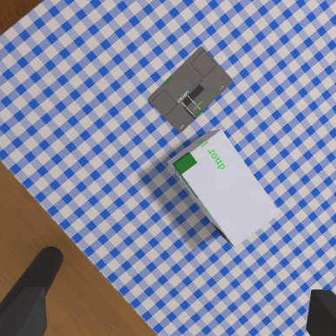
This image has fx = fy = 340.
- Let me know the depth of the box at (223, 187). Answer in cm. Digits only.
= 33.9
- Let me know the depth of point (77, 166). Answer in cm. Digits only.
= 37.1
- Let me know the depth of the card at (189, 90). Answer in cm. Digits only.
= 38.1
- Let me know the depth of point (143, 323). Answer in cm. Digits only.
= 124.4
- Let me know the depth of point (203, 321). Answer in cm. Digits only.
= 40.3
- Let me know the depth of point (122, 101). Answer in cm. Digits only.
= 37.3
